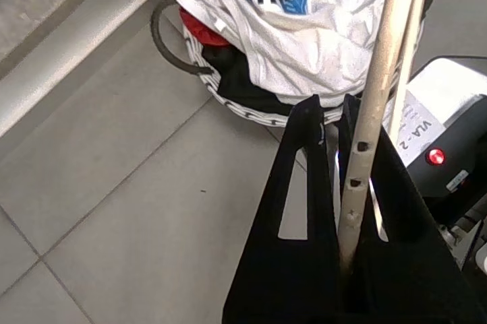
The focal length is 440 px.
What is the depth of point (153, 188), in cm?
104.8
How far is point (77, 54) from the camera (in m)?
0.987
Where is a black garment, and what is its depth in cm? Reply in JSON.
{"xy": [224, 57], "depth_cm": 72.4}
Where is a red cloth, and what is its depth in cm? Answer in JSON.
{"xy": [206, 36], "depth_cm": 71.6}
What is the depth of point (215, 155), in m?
1.040
